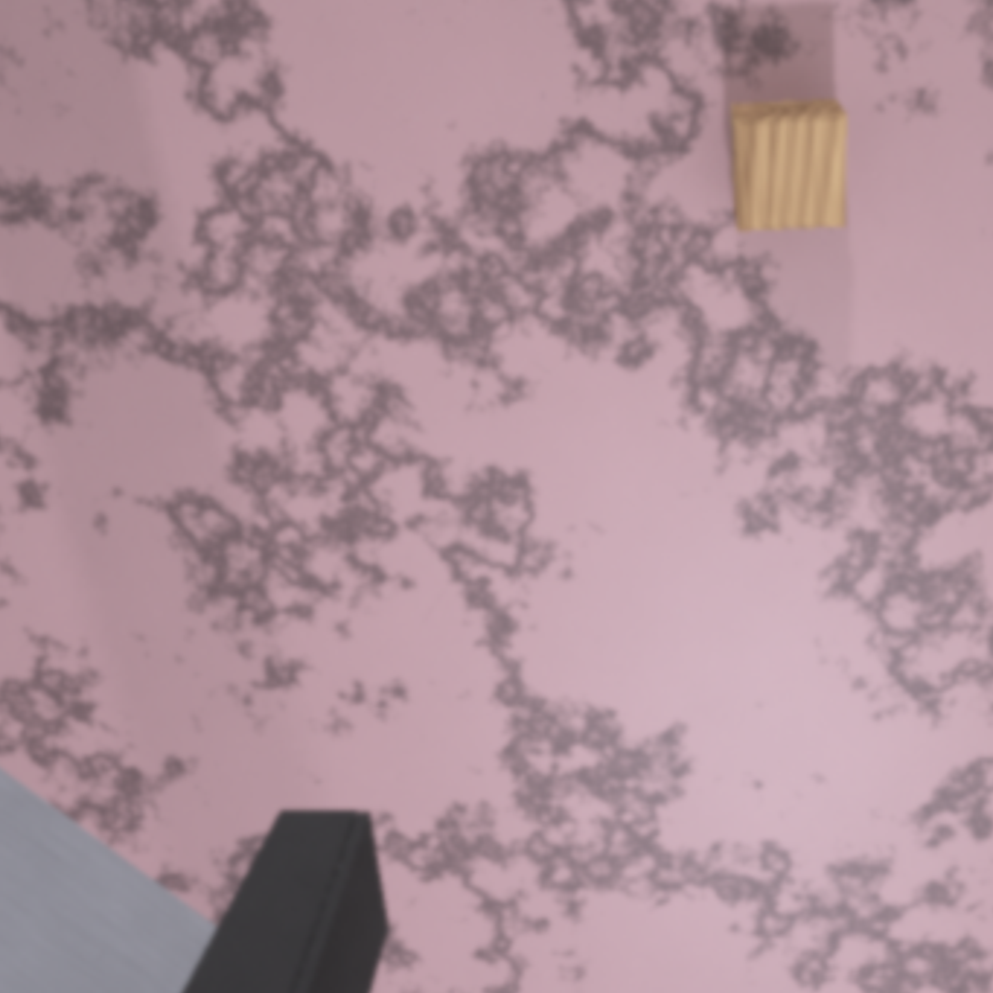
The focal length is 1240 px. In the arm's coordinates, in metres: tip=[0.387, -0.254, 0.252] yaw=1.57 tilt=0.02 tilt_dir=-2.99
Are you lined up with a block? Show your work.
Block: at (790, 164)
Where the gripper would land: (726, 271)
Error right in the image ~ 0.017 m
Error up in the image ~ 0.039 m
Image right, in the arm's axes = (cos(yaw), sin(yaw)) = (cos(1.57), sin(1.57)) = (0.001, 1.000)
Image up, in the arm's axes = (-sin(yaw), cos(yaw)) = (-1.000, 0.001)
Move = error right * image right + error up * image up = 0.017 * (0.001, 1.000) + 0.039 * (-1.000, 0.001) = (-0.039, 0.017) m
New position = tip + move = (0.387, -0.254) + (-0.039, 0.017) = (0.348, -0.237) m
Length of the move = sqrt((-0.039)**2 + 0.017**2) = 0.043 m
Lined up (within 0.02 m)? 0.043 >= 0.02, so no
